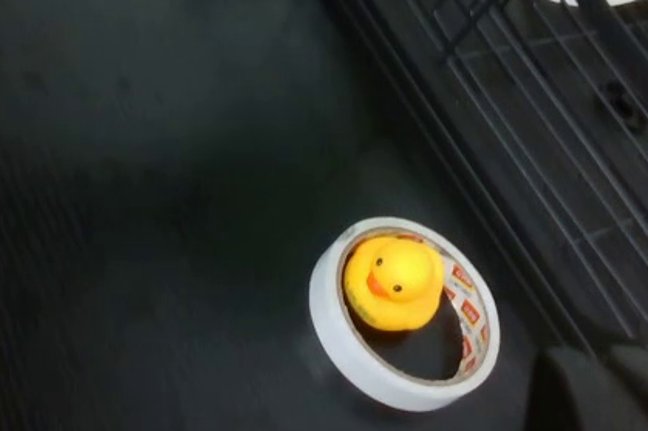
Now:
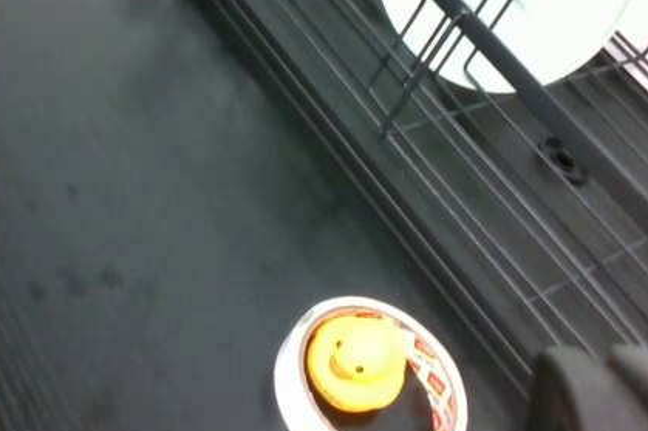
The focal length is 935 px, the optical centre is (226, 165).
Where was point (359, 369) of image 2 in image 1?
[397, 288]
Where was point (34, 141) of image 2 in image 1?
[90, 29]
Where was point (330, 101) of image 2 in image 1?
[391, 20]
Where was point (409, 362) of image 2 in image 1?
[444, 288]
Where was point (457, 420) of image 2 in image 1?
[487, 350]
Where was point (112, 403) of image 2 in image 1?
[148, 296]
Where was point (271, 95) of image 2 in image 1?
[331, 8]
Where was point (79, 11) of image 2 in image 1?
out of view
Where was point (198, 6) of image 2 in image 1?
out of view
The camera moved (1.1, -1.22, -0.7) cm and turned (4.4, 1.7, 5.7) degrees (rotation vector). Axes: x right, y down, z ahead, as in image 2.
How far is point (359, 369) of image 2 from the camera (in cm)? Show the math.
In image 1: (397, 288)
Lens distortion: small
Without the rotation = (397, 288) rotated by (-4.4, -1.7, -5.7) degrees = (385, 345)
Parallax in x = 385 − 359 = 26 px
Pixels from centre = 385 − 226 = 159 px
Depth = (focal length × move right − pixels from centre × move ahead) ÷ parallax = (935 × 1.1 − 159 × (-0.7)) ÷ 26 = (1028.5 − (-111.3)) ÷ 26 = 1139.8 ÷ 26 = 43.8 cm
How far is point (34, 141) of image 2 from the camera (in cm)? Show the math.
In image 1: (90, 29)
Lens distortion: small
Without the rotation = (90, 29) rotated by (-4.4, -1.7, -5.7) degrees = (53, 117)
Parallax in y = 117 − 141 = -24 px
Pixels from centre = 117 − 165 = -48 px
Depth = (focal length × move down − pixels from centre × move ahead) ÷ parallax = (935 × (-1.22) − (-48) × (-0.7)) ÷ (-24) = (-1140.7 − 33.6) ÷ (-24) = -1174.3 ÷ (-24) = 48.9 cm
